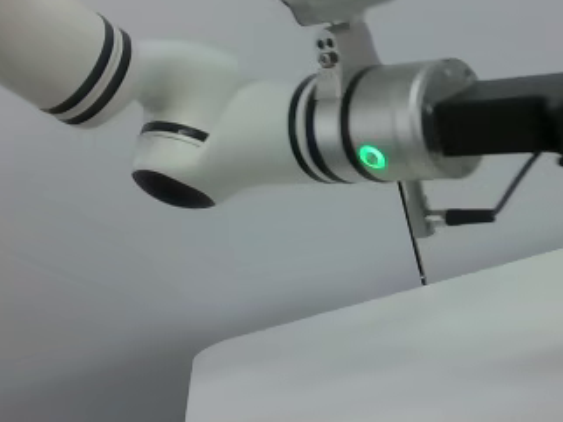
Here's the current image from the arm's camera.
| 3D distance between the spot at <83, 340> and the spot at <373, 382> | 28 centimetres |
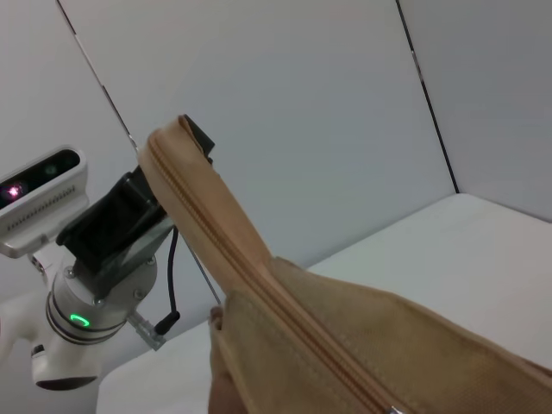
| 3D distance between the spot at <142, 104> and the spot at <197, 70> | 8 centimetres |
